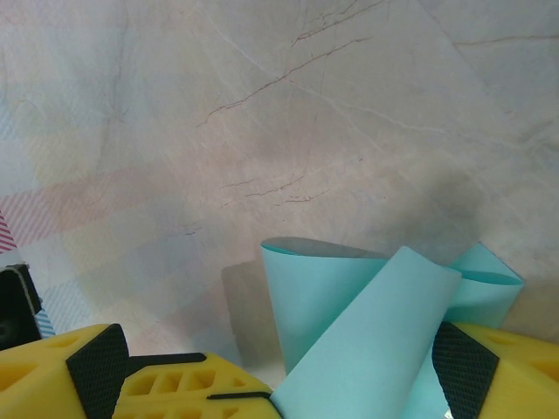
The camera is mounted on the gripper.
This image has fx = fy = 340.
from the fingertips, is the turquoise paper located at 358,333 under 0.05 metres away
Yes.
